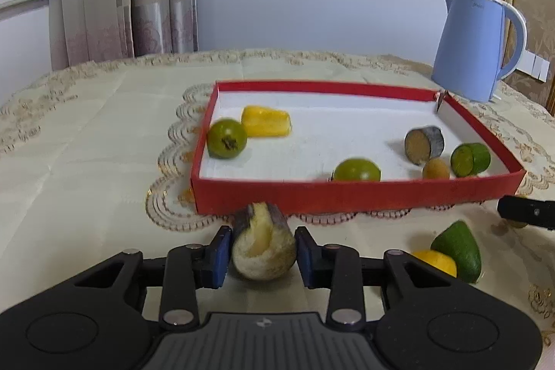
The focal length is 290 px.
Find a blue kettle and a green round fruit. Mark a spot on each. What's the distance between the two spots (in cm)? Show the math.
Blue kettle: pixel (468, 67), depth: about 44.5 cm
Green round fruit: pixel (226, 138), depth: about 23.4 cm
Gap in the image plane: about 47.6 cm
Depth gap = 44.5 - 23.4 = 21.1 cm
Total distance = sqrt(gap in the image plane^2 + depth gap^2) = sqrt(47.6^2 + 21.1^2) = 52.1 cm
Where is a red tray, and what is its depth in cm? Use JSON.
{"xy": [338, 121], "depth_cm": 31.8}
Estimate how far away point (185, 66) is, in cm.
48.7
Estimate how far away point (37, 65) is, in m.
0.650
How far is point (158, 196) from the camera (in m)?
0.212
